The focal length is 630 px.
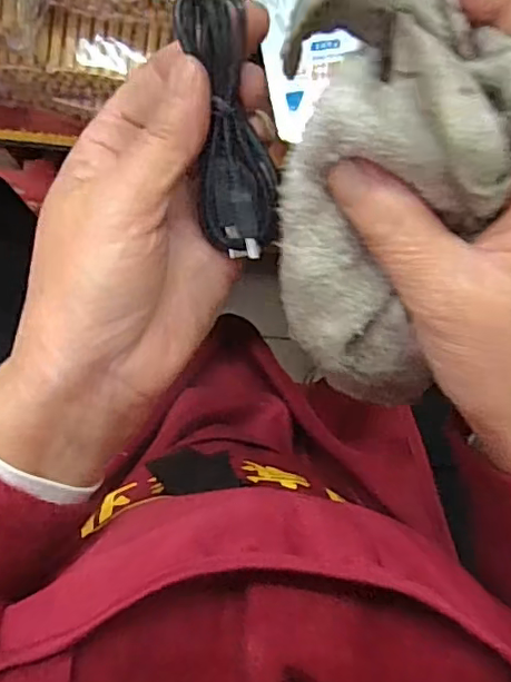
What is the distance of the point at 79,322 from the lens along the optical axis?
0.677ft

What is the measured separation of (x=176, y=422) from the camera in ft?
1.650

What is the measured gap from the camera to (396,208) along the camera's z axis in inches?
7.82

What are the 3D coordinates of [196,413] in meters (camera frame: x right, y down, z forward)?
(-0.049, 0.063, 0.516)

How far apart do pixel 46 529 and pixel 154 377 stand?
0.252ft

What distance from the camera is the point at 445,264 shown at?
19.8 centimetres

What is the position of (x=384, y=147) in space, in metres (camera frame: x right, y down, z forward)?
(0.037, -0.054, 0.187)

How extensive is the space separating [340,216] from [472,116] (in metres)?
0.052

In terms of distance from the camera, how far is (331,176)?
0.687ft

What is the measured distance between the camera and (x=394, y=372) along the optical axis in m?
0.243

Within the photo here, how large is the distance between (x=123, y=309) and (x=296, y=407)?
35.5 cm

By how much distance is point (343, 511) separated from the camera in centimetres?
24.2

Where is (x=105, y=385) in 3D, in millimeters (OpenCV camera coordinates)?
(-54, 17, 223)

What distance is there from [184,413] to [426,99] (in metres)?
0.372

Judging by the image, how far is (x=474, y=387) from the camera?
21.0 centimetres

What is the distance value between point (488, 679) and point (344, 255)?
0.487 feet

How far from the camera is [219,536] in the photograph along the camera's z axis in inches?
7.96
